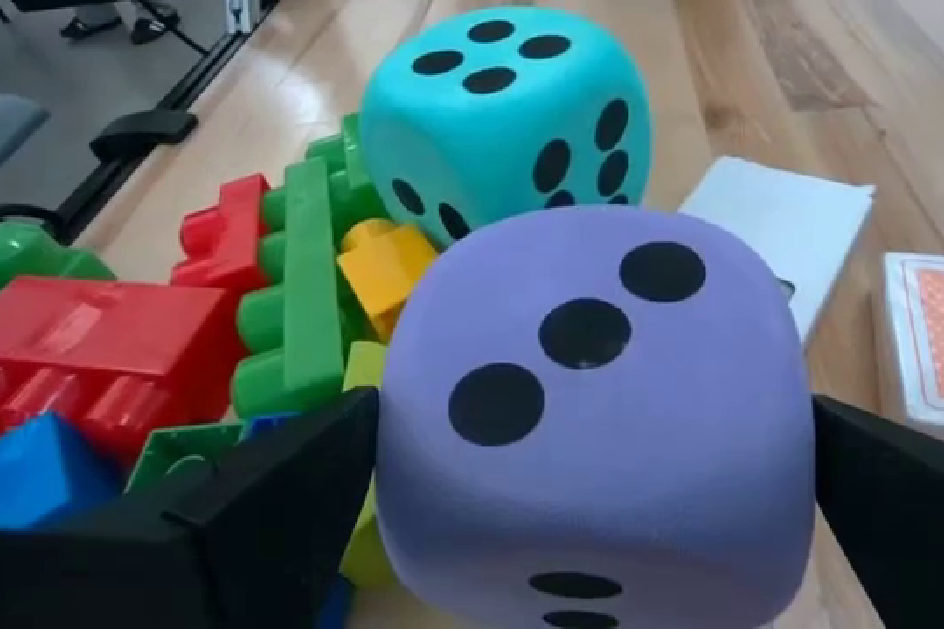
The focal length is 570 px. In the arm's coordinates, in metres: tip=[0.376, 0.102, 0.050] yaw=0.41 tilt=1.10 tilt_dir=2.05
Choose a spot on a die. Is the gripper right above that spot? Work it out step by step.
Die: at (588, 402)
Going straight down, the gripper lands at: (591, 412)
Gap right in the picture ≈ 0.000 m
Gap up in the picture ≈ -0.009 m
Picture right, in the arm's axes = (cos(yaw), sin(yaw)) = (cos(0.41), sin(0.41)) = (0.917, 0.399)
Picture up, in the arm's axes = (-sin(yaw), cos(yaw)) = (-0.399, 0.917)
Move = gap right * picture right + gap up * picture up = 0.000 * (0.917, 0.399) + (-0.009) * (-0.399, 0.917) = (0.004, -0.008) m
Target = tip + move = (0.376, 0.102) + (0.004, -0.008) = (0.380, 0.094) m
Distance to move = sqrt(0.004^2 + (-0.008)^2) = 0.009 m
Lined up (within 0.02 m)? 0.009 < 0.02, so yes
